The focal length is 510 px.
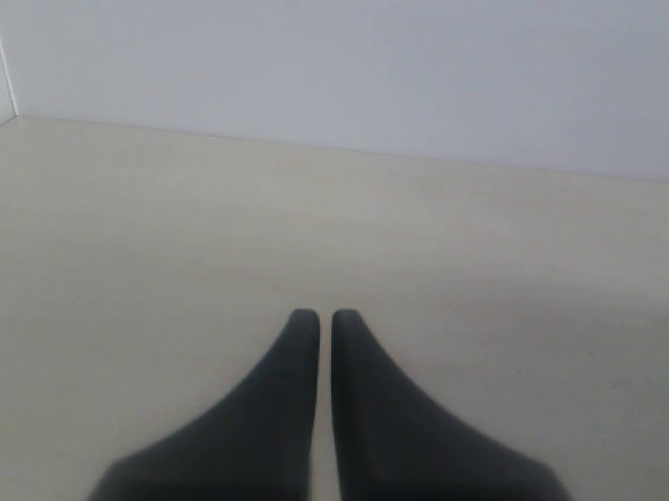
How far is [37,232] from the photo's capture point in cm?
48.0

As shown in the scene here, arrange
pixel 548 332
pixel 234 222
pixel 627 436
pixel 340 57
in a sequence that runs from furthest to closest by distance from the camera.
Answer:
pixel 340 57 → pixel 234 222 → pixel 548 332 → pixel 627 436

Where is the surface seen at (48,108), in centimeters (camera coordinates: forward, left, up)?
(70.7, 38.6, 16.2)

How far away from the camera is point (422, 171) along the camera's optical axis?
2.119 feet

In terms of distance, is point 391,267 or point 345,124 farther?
point 345,124

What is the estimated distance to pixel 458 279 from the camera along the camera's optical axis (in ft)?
1.488

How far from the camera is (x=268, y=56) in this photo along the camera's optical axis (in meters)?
0.641

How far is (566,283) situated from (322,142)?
14.55 inches

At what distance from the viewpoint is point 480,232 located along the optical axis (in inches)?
20.67

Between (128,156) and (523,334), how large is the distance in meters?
0.490

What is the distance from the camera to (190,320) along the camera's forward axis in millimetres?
393

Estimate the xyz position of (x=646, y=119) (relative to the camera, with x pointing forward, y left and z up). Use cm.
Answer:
(65.0, -39.2, 13.5)

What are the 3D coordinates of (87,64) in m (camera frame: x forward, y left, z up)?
(0.668, 0.315, 0.210)

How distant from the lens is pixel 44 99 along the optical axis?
0.701m

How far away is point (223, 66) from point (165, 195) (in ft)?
0.659

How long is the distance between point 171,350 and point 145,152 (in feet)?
1.149

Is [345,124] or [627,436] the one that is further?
[345,124]

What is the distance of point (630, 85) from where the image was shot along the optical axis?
62.6cm

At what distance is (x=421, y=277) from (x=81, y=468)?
28.7cm

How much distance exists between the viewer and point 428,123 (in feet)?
2.211

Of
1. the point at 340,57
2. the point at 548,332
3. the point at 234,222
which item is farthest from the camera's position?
the point at 340,57

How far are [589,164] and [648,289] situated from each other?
11.14 inches

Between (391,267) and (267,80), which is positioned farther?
(267,80)
